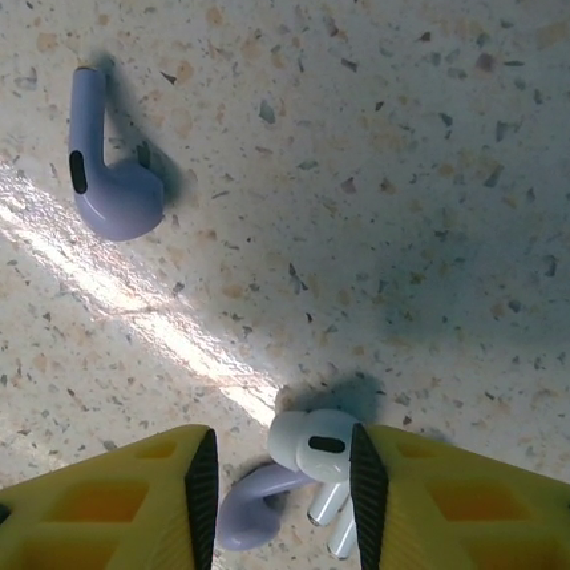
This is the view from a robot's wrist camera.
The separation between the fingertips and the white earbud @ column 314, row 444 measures 2.0 centimetres.
